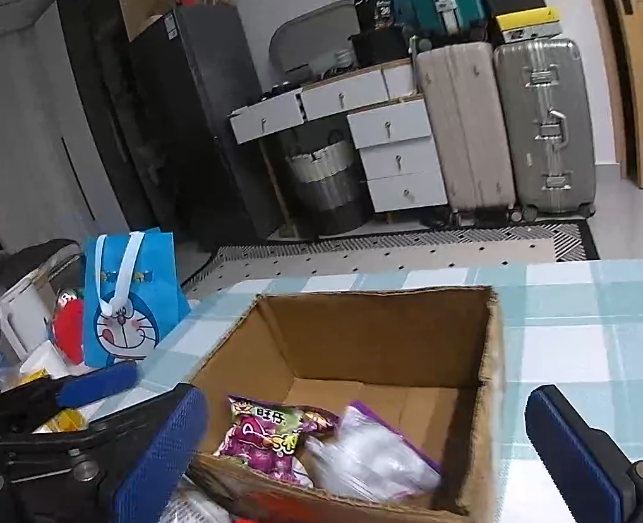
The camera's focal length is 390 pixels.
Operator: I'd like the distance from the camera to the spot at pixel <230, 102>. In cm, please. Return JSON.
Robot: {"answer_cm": 209.5}
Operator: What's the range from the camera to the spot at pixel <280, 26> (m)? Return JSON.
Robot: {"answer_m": 2.081}
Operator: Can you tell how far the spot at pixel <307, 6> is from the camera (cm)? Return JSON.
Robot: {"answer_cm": 196.9}
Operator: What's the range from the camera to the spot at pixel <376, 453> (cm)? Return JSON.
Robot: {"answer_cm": 21.6}
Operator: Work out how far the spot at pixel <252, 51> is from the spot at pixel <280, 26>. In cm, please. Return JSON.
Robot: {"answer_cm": 27.0}
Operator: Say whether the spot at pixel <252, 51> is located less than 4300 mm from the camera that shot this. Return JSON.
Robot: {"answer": true}
